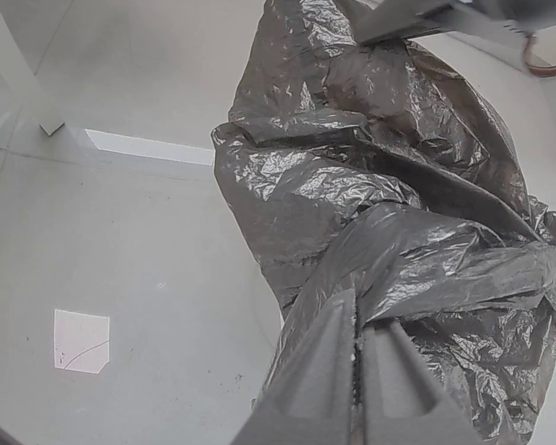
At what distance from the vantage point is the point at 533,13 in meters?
0.070

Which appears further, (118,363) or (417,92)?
(118,363)

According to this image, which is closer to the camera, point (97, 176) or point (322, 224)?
point (322, 224)

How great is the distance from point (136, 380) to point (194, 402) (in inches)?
2.60

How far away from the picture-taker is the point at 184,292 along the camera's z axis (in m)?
0.364

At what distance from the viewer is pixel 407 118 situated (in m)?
0.138

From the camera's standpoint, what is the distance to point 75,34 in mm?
365

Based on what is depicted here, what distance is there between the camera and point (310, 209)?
0.132 metres

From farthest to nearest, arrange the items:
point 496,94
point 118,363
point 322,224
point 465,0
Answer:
point 496,94, point 118,363, point 322,224, point 465,0

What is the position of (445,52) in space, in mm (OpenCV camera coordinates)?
(400, -404, 589)

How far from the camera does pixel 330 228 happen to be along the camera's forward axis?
13.1cm

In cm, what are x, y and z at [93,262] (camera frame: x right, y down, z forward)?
(-20.9, 5.2, 34.1)

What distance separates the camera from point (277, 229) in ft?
0.484

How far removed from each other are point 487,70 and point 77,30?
92.5 cm

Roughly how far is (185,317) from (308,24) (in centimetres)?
32.8

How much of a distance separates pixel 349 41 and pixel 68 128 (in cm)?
37.3

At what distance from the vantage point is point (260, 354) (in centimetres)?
37.2

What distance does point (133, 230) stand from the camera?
0.360 m

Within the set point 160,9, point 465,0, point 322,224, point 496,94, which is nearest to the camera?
point 465,0

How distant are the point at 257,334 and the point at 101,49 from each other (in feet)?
1.406

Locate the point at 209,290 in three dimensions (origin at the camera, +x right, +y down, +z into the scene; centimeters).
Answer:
(-8.0, 7.9, 37.2)

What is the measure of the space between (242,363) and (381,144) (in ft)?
1.038
